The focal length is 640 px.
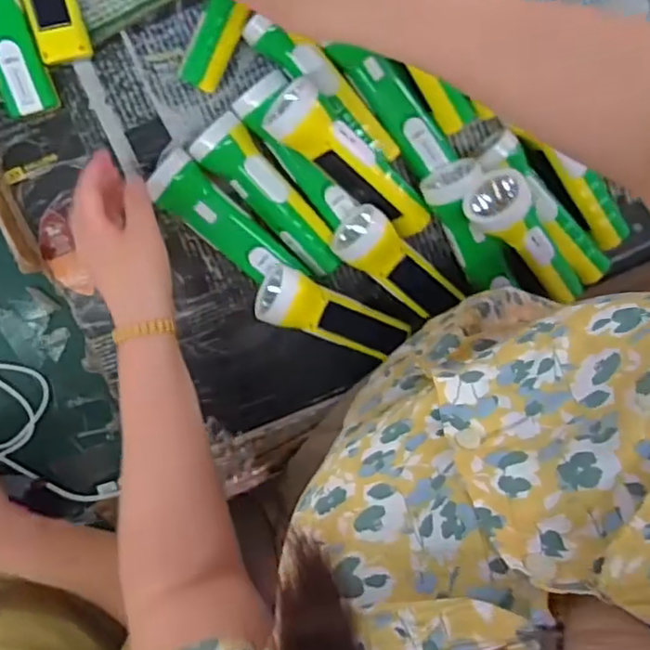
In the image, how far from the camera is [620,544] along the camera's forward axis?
0.218 metres

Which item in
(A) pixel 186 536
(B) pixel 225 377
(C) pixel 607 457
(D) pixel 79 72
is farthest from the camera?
(B) pixel 225 377

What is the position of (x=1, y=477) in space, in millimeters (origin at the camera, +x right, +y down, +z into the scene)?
(-337, 159, 665)

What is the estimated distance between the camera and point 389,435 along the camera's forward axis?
331mm

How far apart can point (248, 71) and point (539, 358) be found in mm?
417

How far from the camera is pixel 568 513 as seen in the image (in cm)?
24.8

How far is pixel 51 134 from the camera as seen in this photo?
1.953 ft

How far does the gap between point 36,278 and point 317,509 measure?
0.433 meters

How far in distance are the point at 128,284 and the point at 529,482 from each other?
0.325 meters

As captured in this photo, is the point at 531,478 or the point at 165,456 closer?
the point at 531,478

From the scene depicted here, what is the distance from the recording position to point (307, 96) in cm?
52.4

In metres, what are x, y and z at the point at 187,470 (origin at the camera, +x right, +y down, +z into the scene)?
(-0.095, 0.100, 0.438)

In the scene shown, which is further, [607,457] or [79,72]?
[79,72]

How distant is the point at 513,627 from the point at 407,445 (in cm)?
11.3

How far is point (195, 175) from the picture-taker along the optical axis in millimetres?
574

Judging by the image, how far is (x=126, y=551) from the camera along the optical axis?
435 millimetres

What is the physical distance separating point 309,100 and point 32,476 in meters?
0.476

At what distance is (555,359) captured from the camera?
0.311 m

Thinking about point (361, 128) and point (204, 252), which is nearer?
point (361, 128)

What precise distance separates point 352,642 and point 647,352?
173 millimetres

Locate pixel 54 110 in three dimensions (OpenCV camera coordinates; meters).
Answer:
(-0.247, -0.196, 0.582)

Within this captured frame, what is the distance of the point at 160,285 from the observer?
0.477 meters

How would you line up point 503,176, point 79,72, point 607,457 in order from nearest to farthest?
point 607,457 < point 503,176 < point 79,72
